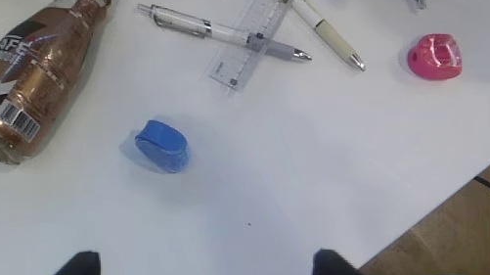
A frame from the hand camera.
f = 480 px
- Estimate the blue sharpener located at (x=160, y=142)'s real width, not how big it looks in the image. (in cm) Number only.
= 3.9
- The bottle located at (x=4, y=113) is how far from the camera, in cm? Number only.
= 29.9
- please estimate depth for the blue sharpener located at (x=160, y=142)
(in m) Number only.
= 0.327
